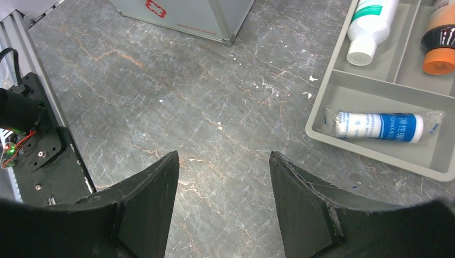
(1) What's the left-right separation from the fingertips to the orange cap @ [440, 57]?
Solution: Right: 233 mm
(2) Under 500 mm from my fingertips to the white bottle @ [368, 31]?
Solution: Yes
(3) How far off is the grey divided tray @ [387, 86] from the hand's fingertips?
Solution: Approx. 227 mm
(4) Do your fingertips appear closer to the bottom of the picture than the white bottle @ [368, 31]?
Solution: Yes
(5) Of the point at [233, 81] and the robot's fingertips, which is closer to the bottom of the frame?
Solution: The robot's fingertips
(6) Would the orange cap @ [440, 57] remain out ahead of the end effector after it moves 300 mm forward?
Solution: No
